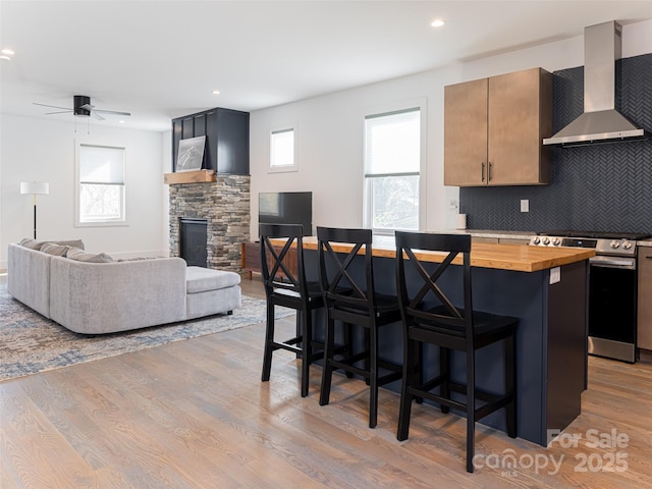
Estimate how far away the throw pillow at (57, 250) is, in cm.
498.8
